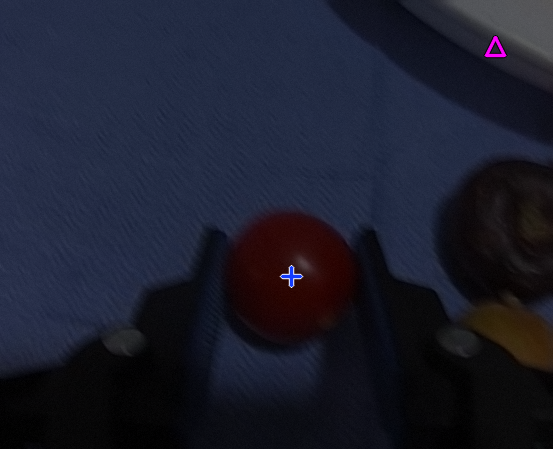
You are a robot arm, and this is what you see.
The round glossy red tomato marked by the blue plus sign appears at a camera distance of 11.0 centimetres.
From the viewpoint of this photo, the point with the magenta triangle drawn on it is 14.6 centimetres away.
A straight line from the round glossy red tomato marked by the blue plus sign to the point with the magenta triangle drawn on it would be 10.0 centimetres long.
